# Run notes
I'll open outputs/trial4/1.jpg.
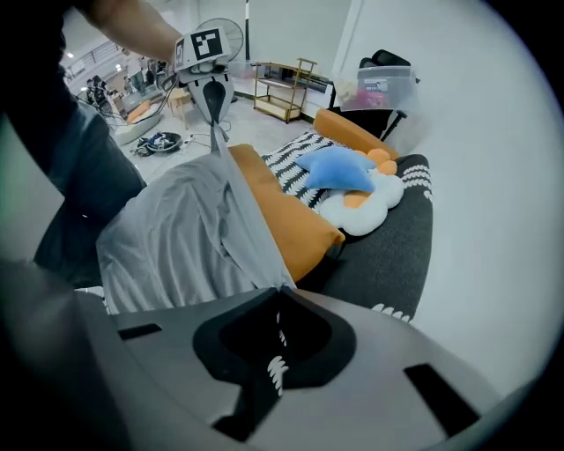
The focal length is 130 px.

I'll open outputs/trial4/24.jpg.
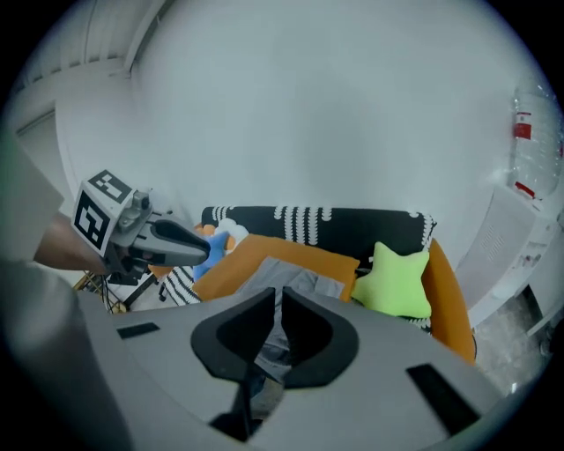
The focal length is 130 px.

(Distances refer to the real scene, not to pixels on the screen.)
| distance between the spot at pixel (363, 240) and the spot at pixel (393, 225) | 14.7 cm. |
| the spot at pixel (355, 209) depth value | 56.9 cm. |
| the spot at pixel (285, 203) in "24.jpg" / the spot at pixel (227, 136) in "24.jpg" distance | 52.9 cm. |
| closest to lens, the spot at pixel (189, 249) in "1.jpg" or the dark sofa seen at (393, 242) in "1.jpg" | The spot at pixel (189, 249) in "1.jpg". |
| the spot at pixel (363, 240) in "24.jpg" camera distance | 54.4 cm. |
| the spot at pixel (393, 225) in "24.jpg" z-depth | 46.9 cm. |
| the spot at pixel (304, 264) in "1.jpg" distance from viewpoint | 22.1 cm. |
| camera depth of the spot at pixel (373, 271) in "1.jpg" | 26.0 cm. |
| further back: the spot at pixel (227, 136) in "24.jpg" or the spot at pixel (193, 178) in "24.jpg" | The spot at pixel (193, 178) in "24.jpg". |
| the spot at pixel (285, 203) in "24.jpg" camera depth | 74.7 cm. |
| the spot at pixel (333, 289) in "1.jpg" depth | 31.5 cm. |
